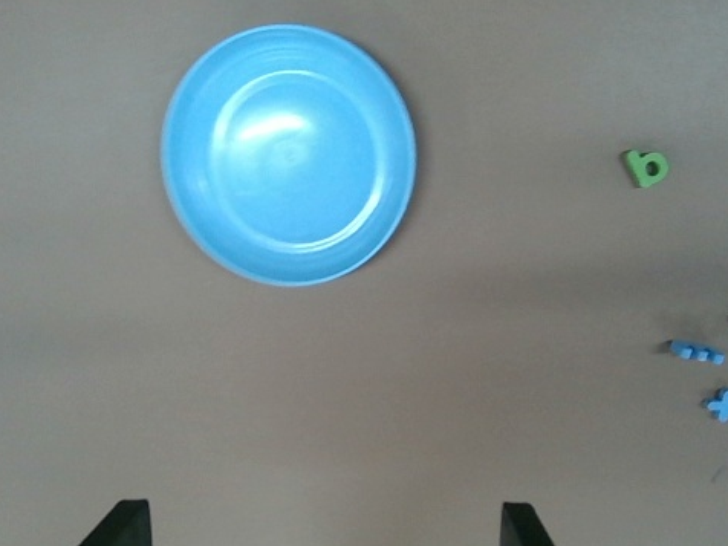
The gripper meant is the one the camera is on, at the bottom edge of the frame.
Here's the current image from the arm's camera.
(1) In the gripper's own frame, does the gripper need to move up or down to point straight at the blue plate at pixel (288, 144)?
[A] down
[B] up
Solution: B
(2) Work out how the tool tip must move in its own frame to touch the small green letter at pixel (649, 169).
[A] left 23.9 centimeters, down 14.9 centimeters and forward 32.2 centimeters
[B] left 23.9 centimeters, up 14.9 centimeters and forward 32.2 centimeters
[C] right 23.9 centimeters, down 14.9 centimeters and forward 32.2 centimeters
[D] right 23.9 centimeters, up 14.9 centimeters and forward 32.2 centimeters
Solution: D
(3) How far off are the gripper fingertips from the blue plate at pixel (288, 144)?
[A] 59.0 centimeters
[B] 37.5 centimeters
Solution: B
